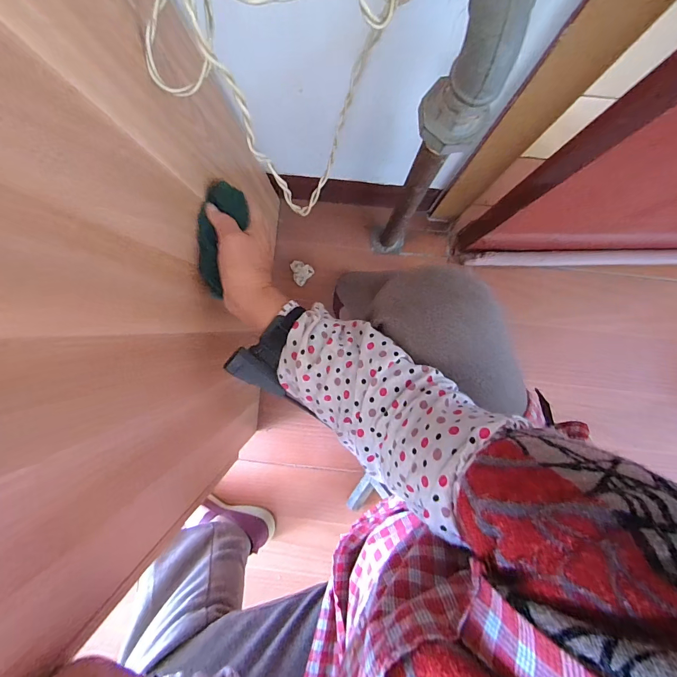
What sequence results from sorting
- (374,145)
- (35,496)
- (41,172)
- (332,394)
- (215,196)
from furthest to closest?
(374,145), (215,196), (332,394), (35,496), (41,172)

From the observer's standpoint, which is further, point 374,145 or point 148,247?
point 374,145

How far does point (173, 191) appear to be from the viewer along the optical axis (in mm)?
340

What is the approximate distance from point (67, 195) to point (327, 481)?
74.0cm

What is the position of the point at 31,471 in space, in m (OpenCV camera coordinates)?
(-0.181, 0.078, 0.219)

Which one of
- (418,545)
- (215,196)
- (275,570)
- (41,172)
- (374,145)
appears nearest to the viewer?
(41,172)

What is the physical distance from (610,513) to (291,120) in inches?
23.71

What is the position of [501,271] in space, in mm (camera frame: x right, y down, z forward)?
(372, -152, 847)

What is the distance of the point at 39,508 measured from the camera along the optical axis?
0.227m

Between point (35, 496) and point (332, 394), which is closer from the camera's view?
point (35, 496)

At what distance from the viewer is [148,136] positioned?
29.6cm

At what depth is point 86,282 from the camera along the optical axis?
240mm

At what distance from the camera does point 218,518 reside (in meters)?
0.749

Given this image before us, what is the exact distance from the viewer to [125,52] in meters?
0.260

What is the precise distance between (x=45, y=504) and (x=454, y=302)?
1.098 feet

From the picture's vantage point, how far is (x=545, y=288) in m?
0.836

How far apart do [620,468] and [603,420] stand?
77.3 centimetres

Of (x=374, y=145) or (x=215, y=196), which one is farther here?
(x=374, y=145)

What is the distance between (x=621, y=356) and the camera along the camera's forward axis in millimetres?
821

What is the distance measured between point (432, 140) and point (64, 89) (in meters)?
0.270

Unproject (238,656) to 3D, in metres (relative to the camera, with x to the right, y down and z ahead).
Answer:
(-0.115, 0.365, 0.427)

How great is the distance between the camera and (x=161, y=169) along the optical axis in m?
0.316

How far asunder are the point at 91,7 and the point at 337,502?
83.4 cm
